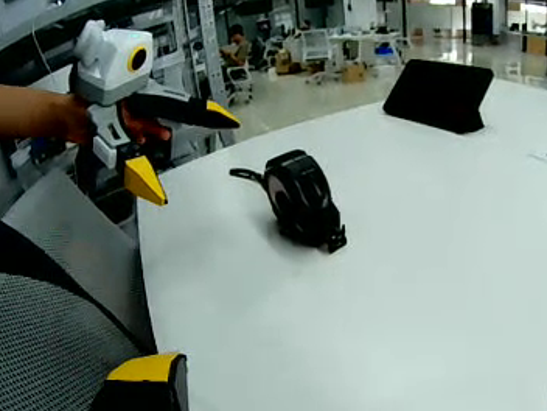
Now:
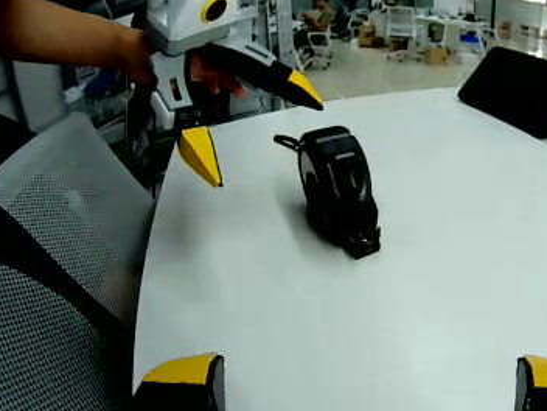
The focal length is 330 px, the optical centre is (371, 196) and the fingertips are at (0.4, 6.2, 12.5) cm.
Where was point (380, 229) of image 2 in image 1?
[344, 226]
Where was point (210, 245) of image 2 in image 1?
[202, 265]
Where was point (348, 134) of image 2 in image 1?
[306, 155]
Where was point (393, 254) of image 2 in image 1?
[358, 245]
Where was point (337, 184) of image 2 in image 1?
[305, 196]
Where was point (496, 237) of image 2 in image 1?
[439, 218]
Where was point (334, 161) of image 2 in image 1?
[301, 177]
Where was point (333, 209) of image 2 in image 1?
[303, 218]
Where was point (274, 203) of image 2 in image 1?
[249, 222]
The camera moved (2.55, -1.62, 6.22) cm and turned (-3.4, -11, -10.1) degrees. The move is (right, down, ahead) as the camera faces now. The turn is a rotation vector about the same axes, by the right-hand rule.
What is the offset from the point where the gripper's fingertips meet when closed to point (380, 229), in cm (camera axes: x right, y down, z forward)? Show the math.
In image 1: (344, 226)
Lens distortion: small
With the camera's turn undone = (344, 226) rotated by (3.4, 11, 10.1) degrees = (404, 207)
Shift in x = 404 − 380 = 24 px
Pixels from centre = 404 − 371 = 33 px
Depth = (focal length × move right − pixels from centre × move ahead) / shift = (330 × 2.55 − 33 × 6.22) / 24 = (841.5 − 205.26) / 24 = 636.24 / 24 = 26.5 cm
Right of the camera = (x − centre x) × depth / focal length = (380 − 371) × 26.5 / 330 = 0.7 cm
Down from the camera = (y − centre y) × depth / focal length = (229 − 196) × 26.5 / 330 = 2.6 cm
Offset = (right, down, depth) − fingertips = (0.7, 2.6, 26.5) − (0.4, 6.2, 12.5) = (0.3, -3.6, 14.0) cm
Between the fingers? no
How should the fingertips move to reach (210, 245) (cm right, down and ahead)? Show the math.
In image 1: (202, 265)
Lens distortion: too large to triangulate
Estimated depth ≈ 27.5 cm
Right of the camera ≈ -14.8 cm
Down from the camera ≈ 4.4 cm
Offset = (right, down, depth) − fingertips = (-14.8, 4.4, 27.5) − (0.4, 6.2, 12.5) = (-15.2, -1.8, 15.0) cm
Between the fingers? no
